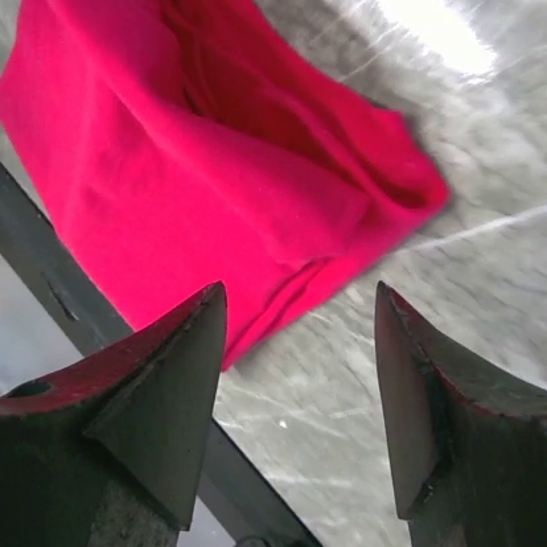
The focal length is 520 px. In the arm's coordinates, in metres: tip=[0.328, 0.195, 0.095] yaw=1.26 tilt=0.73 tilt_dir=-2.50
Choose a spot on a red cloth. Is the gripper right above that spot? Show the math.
Red cloth: pixel (193, 159)
Spot straight below the gripper: (400, 221)
Offset right in the picture ≈ -0.051 m
Offset up in the picture ≈ 0.028 m
Picture right, in the arm's axes = (cos(yaw), sin(yaw)) = (cos(1.26), sin(1.26)) = (0.306, 0.952)
Picture up, in the arm's axes = (-sin(yaw), cos(yaw)) = (-0.952, 0.306)
Move = offset right · picture right + offset up · picture up = -0.051 · (0.306, 0.952) + 0.028 · (-0.952, 0.306) = (-0.042, -0.040) m
Target = tip + move = (0.328, 0.195) + (-0.042, -0.040) = (0.286, 0.155) m
Length of the move = √((-0.042)² + (-0.040)²) = 0.058 m
Lined up (within 0.02 m)? 0.058 ≥ 0.02, so no
